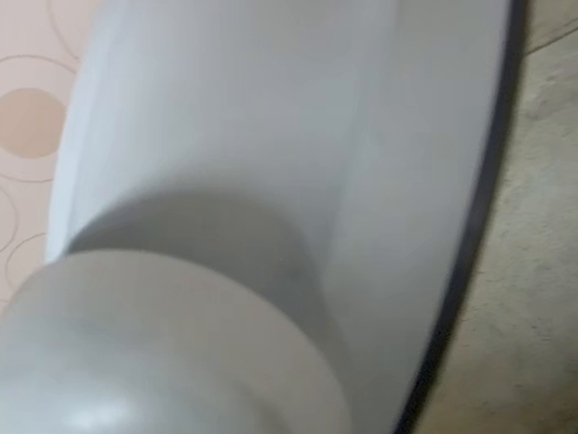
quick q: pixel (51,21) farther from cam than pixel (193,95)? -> yes
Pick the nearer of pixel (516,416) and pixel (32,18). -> pixel (32,18)
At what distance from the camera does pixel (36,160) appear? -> 39.4 cm
